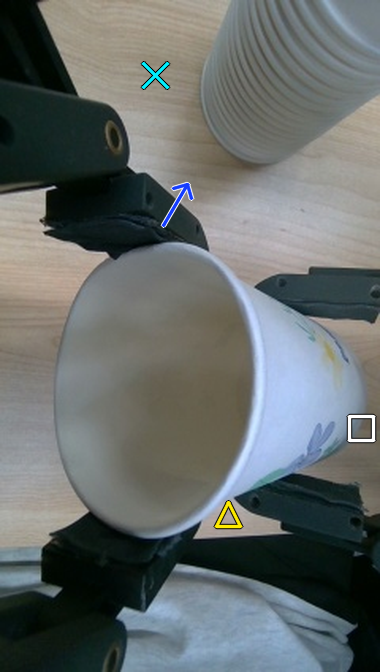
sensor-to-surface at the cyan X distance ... 184 millimeters
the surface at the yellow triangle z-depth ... 234 millimeters
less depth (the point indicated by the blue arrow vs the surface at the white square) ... the point indicated by the blue arrow
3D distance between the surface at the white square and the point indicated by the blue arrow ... 204 millimeters
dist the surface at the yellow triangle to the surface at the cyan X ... 271 millimeters
